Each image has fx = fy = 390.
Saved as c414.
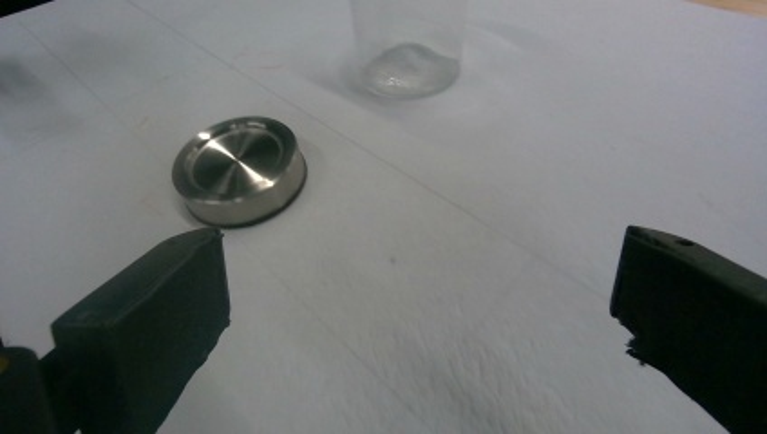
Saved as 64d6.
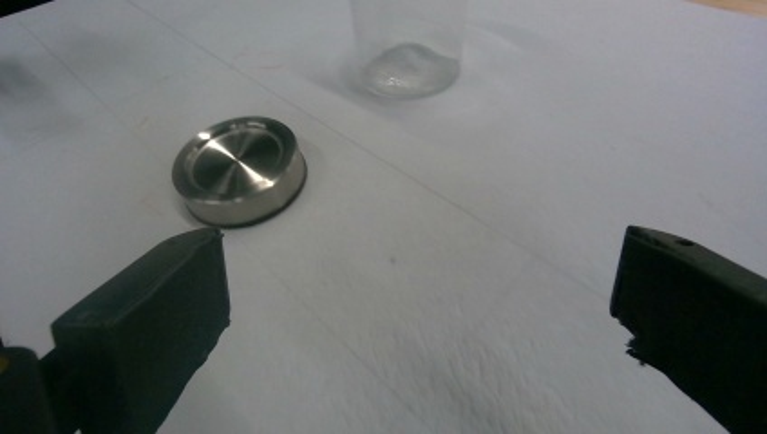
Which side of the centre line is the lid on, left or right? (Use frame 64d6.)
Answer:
left
